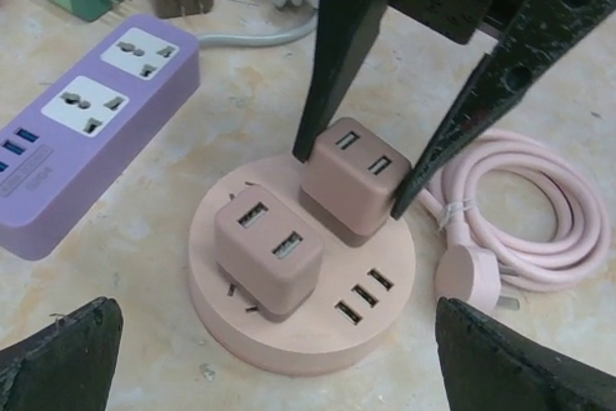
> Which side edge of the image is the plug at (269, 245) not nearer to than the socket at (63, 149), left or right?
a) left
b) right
a)
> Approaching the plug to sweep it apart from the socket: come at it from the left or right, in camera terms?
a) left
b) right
a)
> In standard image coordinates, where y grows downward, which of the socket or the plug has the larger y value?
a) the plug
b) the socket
a)
